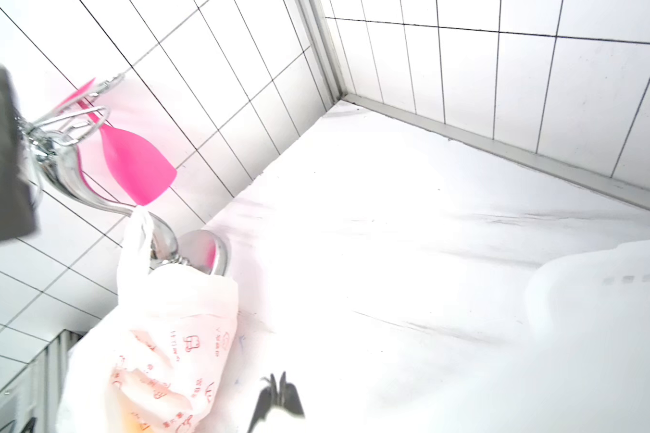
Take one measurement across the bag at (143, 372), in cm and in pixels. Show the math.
True size ≈ 17.8 cm
Edge pixels: (76, 344), (213, 401)
Apparent size = √((213 − 76)² + (401 − 344)²) = 148 px
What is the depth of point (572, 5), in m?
0.298
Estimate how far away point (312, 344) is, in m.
0.397
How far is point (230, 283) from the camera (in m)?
0.437
